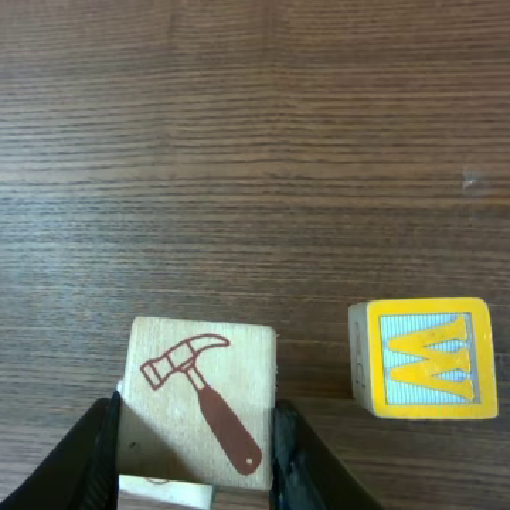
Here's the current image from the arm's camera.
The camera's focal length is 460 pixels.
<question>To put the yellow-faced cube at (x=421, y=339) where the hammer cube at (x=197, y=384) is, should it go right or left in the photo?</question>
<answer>Left</answer>
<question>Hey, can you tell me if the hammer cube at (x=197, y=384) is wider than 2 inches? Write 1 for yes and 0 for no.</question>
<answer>0</answer>
